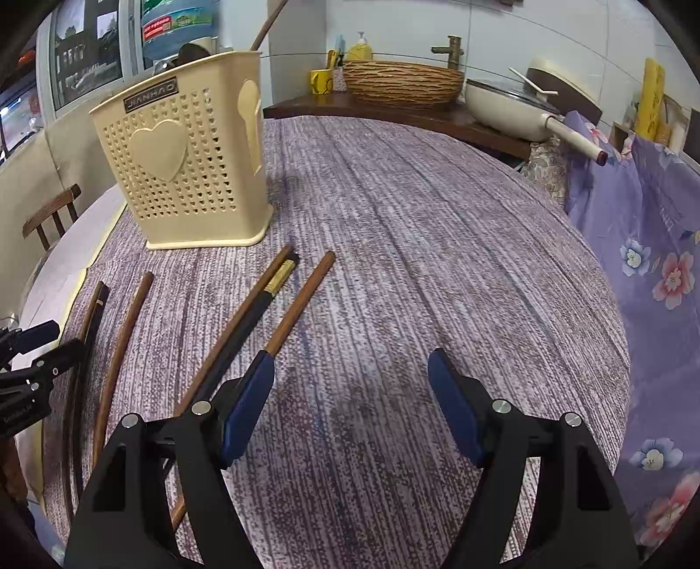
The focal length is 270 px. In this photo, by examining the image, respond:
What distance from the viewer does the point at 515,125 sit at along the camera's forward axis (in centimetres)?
48.8

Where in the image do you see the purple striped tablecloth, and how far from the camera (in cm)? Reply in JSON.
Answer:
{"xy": [415, 228], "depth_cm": 23.4}

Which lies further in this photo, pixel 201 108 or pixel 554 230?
pixel 554 230

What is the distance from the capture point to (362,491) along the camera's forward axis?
9.9 centimetres

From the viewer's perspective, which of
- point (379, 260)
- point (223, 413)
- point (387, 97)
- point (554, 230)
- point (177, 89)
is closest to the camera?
point (223, 413)

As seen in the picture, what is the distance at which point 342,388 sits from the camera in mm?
137

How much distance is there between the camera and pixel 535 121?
44.8 cm

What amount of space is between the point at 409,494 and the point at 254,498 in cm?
7.4

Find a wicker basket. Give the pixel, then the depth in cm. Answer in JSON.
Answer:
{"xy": [402, 81], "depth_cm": 54.9}

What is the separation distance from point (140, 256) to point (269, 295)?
162mm

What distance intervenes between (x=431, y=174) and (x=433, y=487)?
0.33m

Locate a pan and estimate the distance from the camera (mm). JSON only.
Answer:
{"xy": [507, 105], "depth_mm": 457}

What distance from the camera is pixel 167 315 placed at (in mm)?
162

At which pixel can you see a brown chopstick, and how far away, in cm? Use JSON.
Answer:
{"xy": [302, 302], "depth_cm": 17.3}

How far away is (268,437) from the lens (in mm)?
116

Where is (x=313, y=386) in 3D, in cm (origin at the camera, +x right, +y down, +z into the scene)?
(-2.0, 5.6, 13.7)

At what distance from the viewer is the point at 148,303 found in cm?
17.0

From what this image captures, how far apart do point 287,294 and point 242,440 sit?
4.61 inches

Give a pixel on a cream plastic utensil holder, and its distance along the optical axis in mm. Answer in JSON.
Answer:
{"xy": [188, 166], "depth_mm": 157}

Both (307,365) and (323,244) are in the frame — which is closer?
(307,365)

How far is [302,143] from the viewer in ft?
1.28

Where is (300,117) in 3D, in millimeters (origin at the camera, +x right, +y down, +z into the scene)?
(-114, -377, 524)
